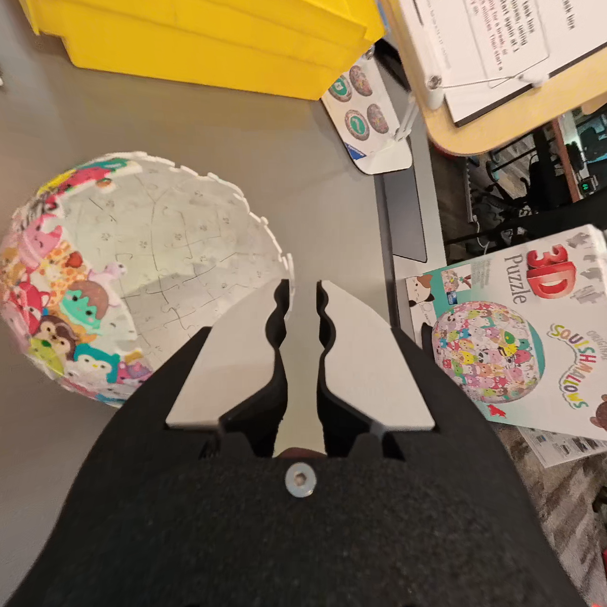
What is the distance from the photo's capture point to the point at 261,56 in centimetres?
24.4

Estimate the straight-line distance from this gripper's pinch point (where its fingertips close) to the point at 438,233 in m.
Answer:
0.431

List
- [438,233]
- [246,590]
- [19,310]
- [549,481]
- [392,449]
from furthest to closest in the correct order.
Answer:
[549,481] → [438,233] → [19,310] → [392,449] → [246,590]

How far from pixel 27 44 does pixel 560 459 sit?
2.470 m

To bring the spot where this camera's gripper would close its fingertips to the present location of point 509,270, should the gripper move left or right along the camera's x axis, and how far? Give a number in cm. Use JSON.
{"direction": "right", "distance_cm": 22.7}

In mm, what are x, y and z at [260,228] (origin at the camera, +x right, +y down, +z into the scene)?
(-26, -45, 153)

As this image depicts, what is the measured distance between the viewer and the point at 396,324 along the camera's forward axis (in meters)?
0.360

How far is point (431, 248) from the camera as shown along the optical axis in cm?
44.7

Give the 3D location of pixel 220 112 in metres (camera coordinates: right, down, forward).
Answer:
(-0.085, -0.195, 0.260)

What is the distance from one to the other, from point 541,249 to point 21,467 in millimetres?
443

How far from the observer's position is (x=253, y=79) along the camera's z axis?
10.55 inches

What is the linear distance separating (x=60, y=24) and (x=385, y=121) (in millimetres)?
387

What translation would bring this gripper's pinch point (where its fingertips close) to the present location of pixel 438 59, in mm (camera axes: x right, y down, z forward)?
(132, -228, 106)

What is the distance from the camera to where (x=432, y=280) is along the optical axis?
1.158ft

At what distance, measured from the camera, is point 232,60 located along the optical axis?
236 millimetres

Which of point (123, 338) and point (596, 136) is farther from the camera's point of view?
point (596, 136)

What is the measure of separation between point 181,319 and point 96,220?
84 millimetres

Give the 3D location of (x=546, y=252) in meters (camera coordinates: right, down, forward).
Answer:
(0.243, -0.051, 0.254)

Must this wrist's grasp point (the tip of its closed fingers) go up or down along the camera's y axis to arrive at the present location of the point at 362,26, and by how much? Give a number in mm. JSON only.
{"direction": "up", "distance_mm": 258}

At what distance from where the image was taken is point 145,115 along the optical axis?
8.60 inches

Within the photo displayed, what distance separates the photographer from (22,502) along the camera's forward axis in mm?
144

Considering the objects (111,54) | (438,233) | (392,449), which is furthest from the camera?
(438,233)

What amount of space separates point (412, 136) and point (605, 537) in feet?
14.949

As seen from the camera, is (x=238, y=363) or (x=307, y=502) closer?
(x=307, y=502)

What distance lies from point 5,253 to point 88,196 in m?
0.032

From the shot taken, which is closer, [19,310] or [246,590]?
[246,590]

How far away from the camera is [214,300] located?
18.1 cm
